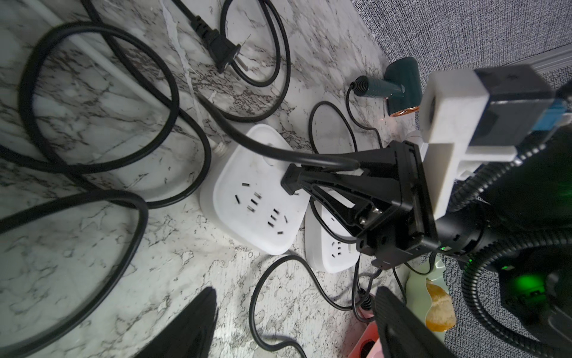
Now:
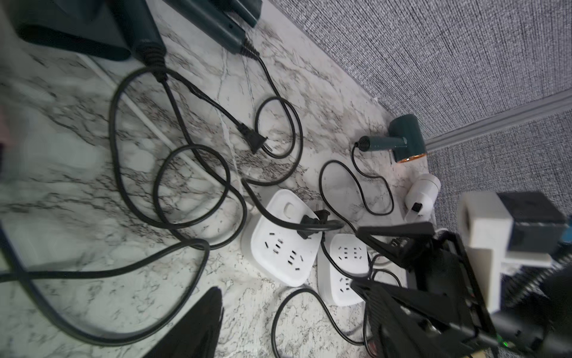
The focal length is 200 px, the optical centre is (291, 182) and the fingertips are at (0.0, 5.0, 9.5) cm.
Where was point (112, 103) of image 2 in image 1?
out of view
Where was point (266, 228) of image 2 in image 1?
[237, 175]
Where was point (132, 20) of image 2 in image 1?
out of view
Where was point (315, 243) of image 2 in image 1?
[303, 201]
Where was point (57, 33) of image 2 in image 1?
out of view
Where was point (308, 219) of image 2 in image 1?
[295, 168]
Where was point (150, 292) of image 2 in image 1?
[39, 279]
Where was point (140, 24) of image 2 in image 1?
out of view
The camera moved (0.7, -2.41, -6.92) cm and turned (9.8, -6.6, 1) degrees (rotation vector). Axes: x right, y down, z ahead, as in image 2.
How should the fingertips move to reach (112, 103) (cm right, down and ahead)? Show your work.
In image 1: out of view, so can't triangulate
Estimated depth ~ 18.4 cm
Right of the camera ~ -16.5 cm
Down from the camera ~ -6.8 cm
Offset = (right, down, depth) - fingertips = (-16.5, -6.8, 18.4) - (0.0, 5.0, 9.5) = (-16.5, -11.8, 8.9) cm
Between the fingers? no
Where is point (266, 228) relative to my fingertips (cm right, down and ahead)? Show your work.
In image 1: (237, 175)
Lens distortion: small, but non-square pixels can throw off triangulation
Estimated depth ~ 22.9 cm
Right of the camera ~ -2.9 cm
Down from the camera ~ 5.0 cm
Offset = (right, down, depth) - fingertips = (-2.9, 5.0, 22.9) - (0.0, 5.0, 9.5) = (-2.9, 0.0, 13.4) cm
Between the fingers? no
